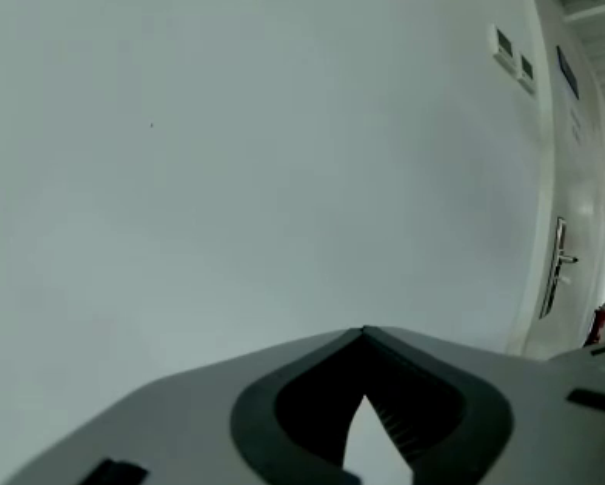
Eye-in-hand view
Relative to the camera, the spot at pixel (522, 134) sits at a depth of 334 millimeters.
Relative to the camera, the spot at pixel (388, 2) sits at a depth of 210 millimeters.
Relative to the camera, the spot at pixel (408, 93) sits at a depth of 246 millimeters.
Relative to the camera, the spot at pixel (160, 310) sits at a depth of 220 millimeters.
